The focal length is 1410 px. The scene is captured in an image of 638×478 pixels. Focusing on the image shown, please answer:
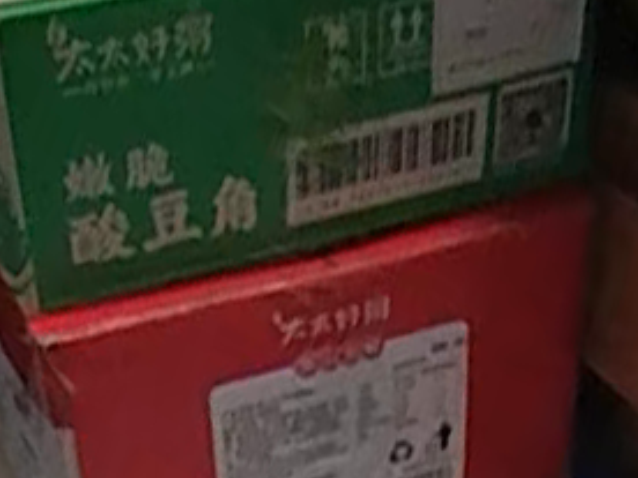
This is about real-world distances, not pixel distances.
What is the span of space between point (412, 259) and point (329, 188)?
0.157 ft

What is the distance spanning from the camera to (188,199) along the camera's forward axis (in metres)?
0.537

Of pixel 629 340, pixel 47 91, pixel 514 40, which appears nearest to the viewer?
pixel 47 91

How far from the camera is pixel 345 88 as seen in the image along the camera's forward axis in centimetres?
54.1

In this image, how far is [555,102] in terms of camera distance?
581 millimetres

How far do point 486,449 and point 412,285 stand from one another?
0.106m

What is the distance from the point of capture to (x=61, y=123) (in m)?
0.500

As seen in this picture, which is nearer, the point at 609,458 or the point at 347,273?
the point at 347,273

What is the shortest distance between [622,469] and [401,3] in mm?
264

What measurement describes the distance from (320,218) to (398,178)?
37 millimetres

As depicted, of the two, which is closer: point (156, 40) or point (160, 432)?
point (156, 40)

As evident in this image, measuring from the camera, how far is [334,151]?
555 mm

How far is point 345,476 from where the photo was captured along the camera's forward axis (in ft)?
2.012

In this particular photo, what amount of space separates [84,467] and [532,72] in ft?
0.784

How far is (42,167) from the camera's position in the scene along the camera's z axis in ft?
1.666

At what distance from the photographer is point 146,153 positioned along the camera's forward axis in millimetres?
519

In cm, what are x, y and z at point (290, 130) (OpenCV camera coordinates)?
(-1.1, -4.1, 53.5)

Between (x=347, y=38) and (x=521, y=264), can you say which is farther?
(x=521, y=264)

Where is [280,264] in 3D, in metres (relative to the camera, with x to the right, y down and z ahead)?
(-0.015, 0.010, 0.562)

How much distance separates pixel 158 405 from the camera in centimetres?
55.6

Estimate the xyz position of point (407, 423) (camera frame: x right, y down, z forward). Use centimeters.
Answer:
(3.9, 8.1, 61.4)

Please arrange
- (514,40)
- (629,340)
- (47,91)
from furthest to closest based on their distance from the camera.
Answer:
(629,340)
(514,40)
(47,91)

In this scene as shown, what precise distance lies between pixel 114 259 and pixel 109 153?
0.048 metres
